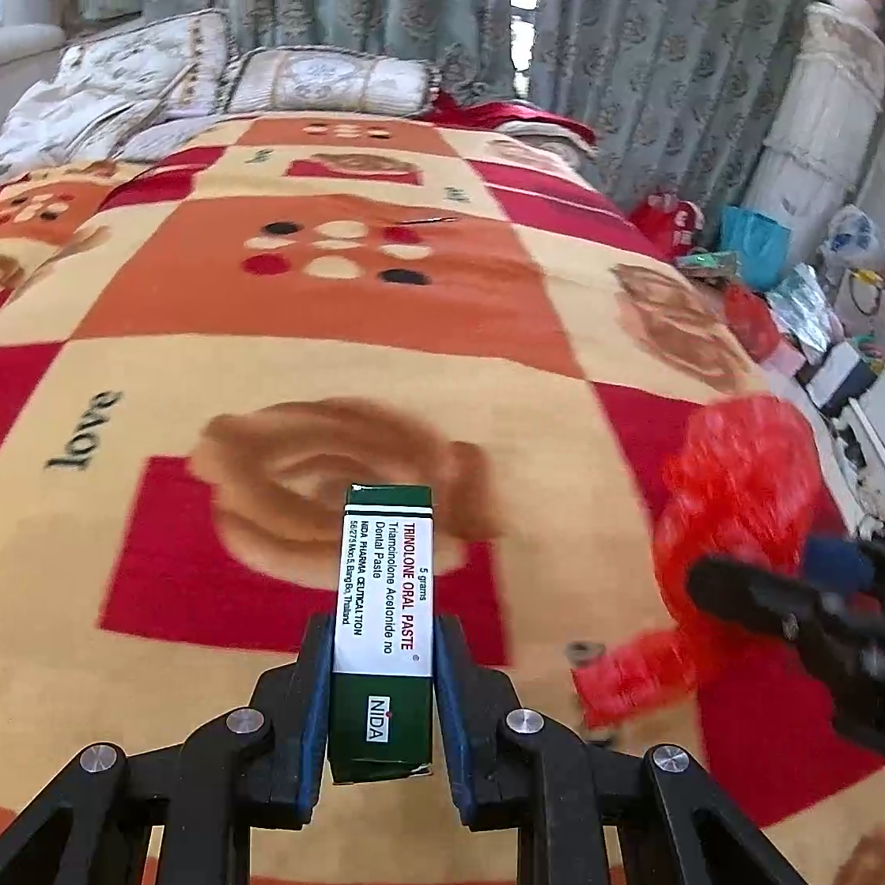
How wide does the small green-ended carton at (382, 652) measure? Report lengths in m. Looks like 0.022 m.
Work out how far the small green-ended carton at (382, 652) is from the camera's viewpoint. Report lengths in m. About 0.108 m from the camera.
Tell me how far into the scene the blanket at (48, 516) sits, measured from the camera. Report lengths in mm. I'd estimate 187 mm.
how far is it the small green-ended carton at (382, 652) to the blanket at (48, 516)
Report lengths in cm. Close to 17.6 cm.
